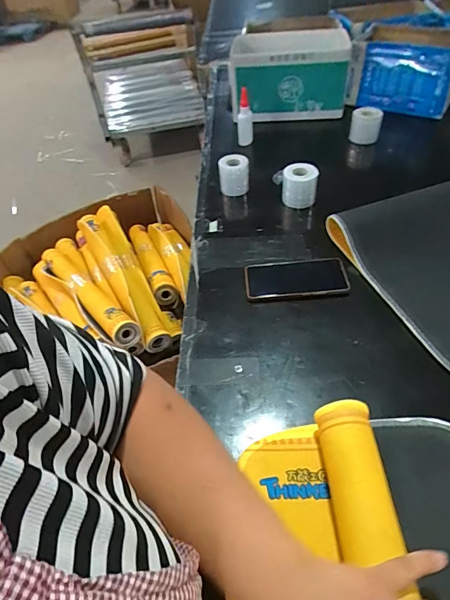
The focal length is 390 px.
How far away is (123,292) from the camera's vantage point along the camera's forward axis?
92.2cm

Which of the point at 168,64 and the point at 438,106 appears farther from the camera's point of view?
the point at 168,64

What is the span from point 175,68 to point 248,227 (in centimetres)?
211.7

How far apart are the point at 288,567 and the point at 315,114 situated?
103.9 cm

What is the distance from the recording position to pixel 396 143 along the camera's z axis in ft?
3.345

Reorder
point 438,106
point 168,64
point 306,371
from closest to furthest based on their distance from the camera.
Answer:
point 306,371, point 438,106, point 168,64

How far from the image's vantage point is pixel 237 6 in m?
2.163

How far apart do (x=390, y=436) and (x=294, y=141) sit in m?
0.882

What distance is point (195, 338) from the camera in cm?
60.1

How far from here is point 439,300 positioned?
62.3 centimetres

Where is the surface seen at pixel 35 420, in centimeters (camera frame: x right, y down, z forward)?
(-9.5, 6.0, 19.7)

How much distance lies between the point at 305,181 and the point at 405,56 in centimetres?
50.5

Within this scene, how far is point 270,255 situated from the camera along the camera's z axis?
0.716m

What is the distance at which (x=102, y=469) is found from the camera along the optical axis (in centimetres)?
24.4

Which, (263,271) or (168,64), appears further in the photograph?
(168,64)

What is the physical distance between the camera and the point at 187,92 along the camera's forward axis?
2542mm

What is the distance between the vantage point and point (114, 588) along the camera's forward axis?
177 millimetres

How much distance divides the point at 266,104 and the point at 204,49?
2.220 ft

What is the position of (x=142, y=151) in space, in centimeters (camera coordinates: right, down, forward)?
(-54.0, -96.6, 256.6)

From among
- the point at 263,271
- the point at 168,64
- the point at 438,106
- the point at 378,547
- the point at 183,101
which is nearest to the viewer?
the point at 378,547

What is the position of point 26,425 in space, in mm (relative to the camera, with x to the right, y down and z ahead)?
(-98, 62, 194)

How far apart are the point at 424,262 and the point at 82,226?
2.879 ft

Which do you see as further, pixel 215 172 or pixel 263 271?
pixel 215 172
